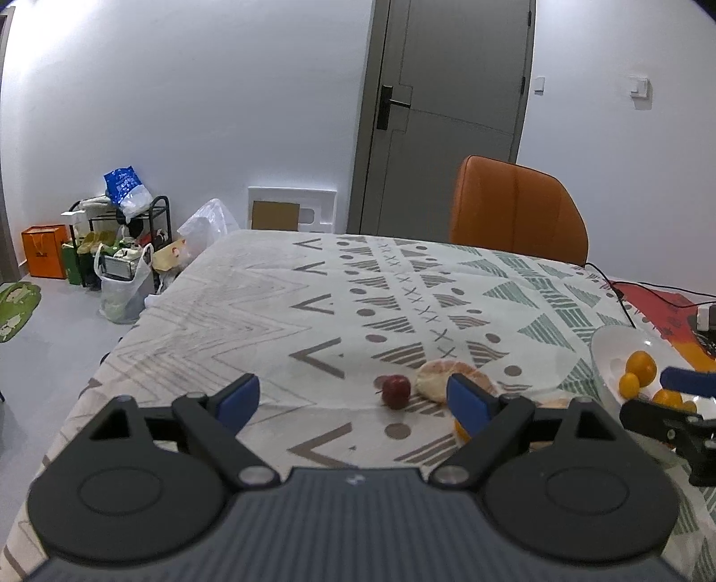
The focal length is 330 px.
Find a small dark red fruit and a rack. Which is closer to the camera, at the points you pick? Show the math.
Small dark red fruit: at (396, 387), depth ~ 22.7 cm
Rack: at (155, 211), depth ~ 147.8 cm
Compare the depths: 22.7 < 147.8
Closer: small dark red fruit
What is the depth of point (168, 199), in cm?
156.2
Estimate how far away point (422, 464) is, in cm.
19.0
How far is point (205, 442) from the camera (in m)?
0.07
